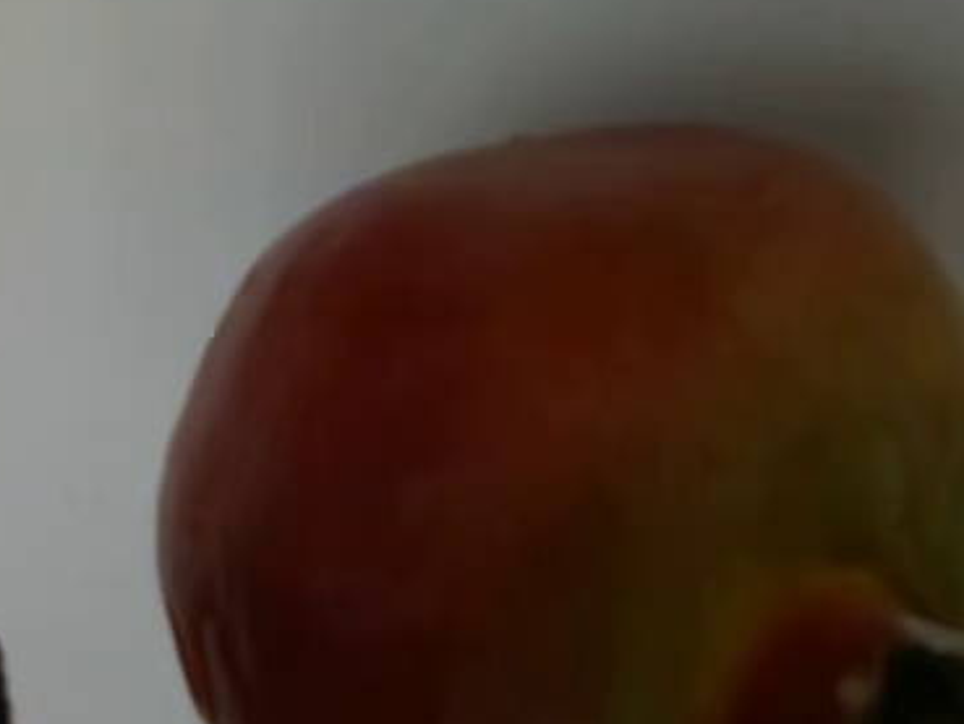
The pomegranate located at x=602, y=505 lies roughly 0.021 metres from the fingertips.
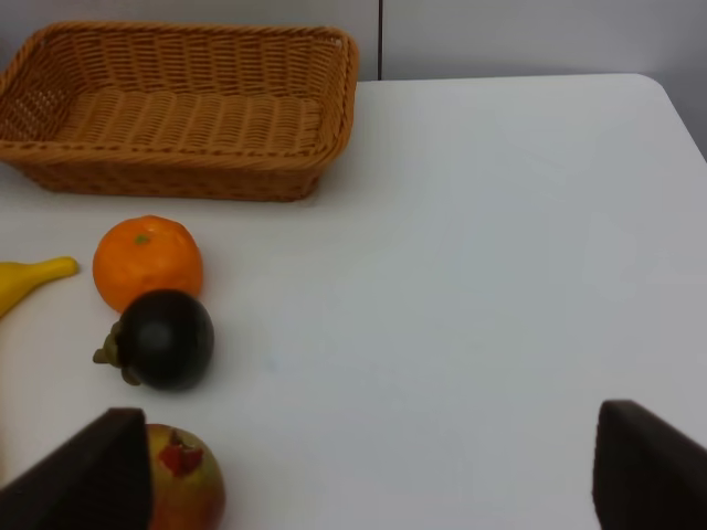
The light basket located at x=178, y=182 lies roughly 0.441 metres from the fingertips.
